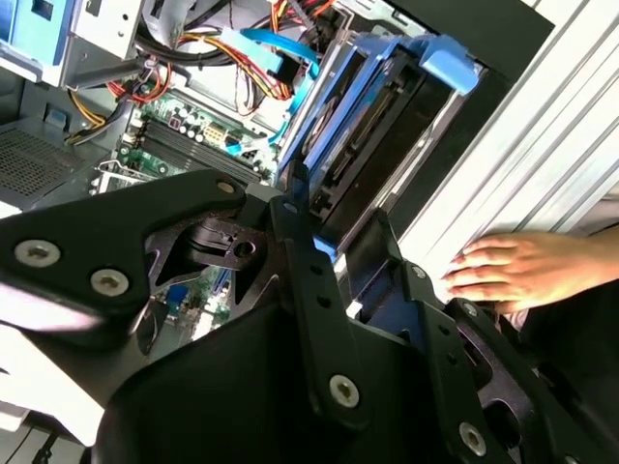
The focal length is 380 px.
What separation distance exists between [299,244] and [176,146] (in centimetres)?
35.1

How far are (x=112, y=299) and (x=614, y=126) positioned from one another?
52.9 cm

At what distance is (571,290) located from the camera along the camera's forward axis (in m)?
0.45

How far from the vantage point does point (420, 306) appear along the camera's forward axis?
102 mm

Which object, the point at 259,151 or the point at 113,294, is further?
the point at 259,151

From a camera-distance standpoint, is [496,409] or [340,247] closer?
[496,409]

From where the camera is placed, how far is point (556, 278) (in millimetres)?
446

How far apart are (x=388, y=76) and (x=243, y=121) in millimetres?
305

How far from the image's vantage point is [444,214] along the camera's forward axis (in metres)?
0.47

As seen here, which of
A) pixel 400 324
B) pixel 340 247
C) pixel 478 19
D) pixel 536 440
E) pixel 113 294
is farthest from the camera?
pixel 478 19

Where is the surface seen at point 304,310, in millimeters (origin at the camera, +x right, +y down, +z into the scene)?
(-1, 16, 78)

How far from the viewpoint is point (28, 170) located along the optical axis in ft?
1.09

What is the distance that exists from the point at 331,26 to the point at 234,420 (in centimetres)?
34.2

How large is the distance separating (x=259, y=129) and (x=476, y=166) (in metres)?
0.25

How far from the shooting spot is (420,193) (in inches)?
10.58

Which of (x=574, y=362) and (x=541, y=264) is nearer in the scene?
(x=541, y=264)

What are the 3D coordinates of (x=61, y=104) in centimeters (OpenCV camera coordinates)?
(-26.3, -13.3, 40.2)

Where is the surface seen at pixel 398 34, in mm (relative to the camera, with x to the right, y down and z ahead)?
(56, -120, 233)

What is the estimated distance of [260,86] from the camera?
1.097 feet

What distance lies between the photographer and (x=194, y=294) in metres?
0.51

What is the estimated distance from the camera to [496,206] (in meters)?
0.47

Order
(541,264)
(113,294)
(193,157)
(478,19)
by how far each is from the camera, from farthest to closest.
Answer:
(541,264) > (193,157) > (478,19) > (113,294)

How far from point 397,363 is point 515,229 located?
0.46 m
